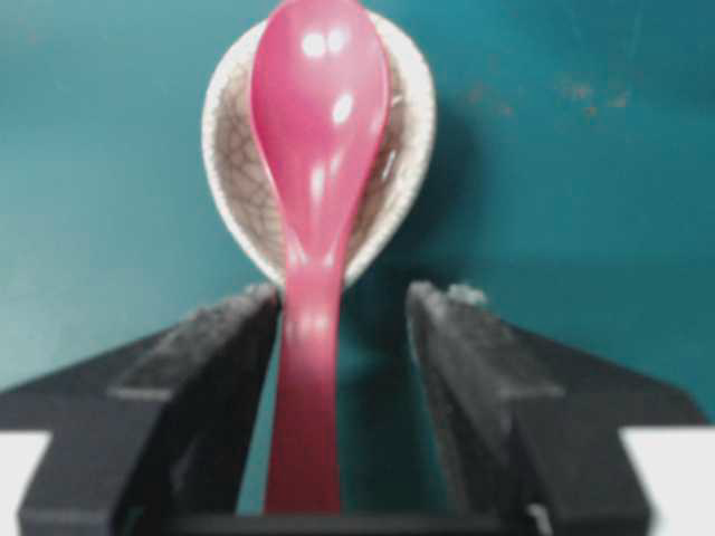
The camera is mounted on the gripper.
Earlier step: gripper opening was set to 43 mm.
Question: depth of pixel (x=162, y=187)
Reply in plain English.
Answer: The depth is 21.7 centimeters.

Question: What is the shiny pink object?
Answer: It is a spoon.

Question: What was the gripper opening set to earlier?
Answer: The gripper opening was set to 43 mm.

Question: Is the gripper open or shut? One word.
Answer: Open

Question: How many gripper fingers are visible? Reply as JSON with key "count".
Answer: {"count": 2}

